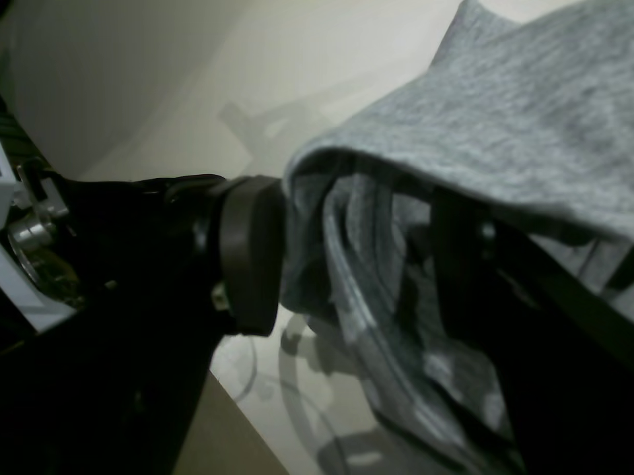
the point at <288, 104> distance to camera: 21.6 centimeters
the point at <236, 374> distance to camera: 25.4 centimeters
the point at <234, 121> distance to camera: 24.1 centimeters
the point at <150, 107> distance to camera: 28.7 centimeters
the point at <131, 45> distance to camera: 30.0 centimeters
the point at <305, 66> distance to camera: 20.8 centimeters
